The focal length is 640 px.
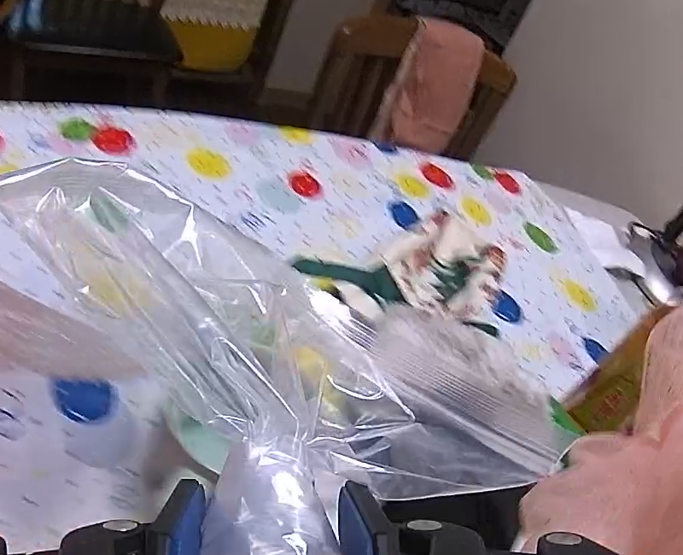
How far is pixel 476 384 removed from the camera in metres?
0.391

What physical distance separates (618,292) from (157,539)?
0.723 metres

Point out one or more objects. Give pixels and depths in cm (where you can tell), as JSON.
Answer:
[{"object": "polka-dot tablecloth", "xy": [364, 184], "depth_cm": 65.6}, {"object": "clear crinkly plastic bag", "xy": [193, 321]}]

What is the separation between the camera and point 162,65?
4.655 feet

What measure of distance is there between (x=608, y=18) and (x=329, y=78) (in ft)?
1.758

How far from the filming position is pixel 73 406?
13.63 inches

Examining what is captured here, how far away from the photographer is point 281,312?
0.538ft

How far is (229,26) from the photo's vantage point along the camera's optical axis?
73.98 inches

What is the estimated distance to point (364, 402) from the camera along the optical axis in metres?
0.160

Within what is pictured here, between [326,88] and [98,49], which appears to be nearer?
[326,88]

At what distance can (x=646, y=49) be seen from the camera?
38.75 inches

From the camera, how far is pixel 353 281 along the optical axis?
49.2 cm

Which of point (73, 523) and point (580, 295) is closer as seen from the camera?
point (73, 523)

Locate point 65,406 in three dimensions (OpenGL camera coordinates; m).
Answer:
(-0.160, -0.074, -0.343)

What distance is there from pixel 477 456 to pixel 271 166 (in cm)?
36.3

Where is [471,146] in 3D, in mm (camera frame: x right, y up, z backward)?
(278, 280, -1327)

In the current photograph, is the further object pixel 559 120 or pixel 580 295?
pixel 559 120
